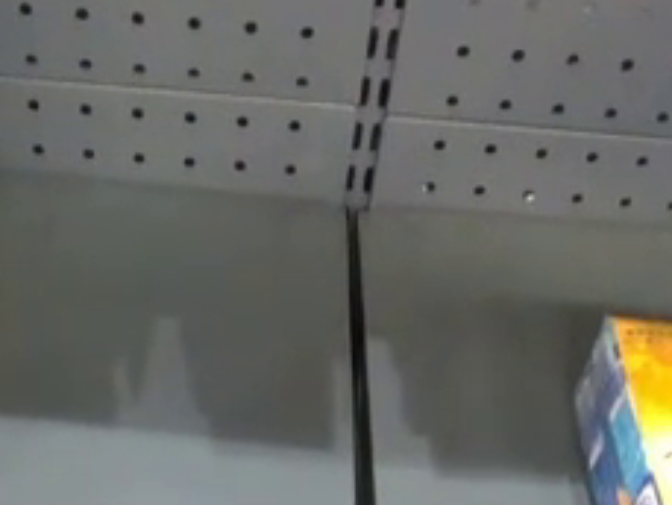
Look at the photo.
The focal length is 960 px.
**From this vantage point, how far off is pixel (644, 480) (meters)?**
0.318 m

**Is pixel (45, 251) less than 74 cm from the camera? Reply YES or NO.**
YES

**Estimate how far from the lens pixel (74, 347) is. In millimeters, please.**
389 mm

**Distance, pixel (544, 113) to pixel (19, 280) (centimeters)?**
25.3 cm

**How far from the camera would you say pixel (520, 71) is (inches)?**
17.9 in

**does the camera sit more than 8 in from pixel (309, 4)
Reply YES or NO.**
YES

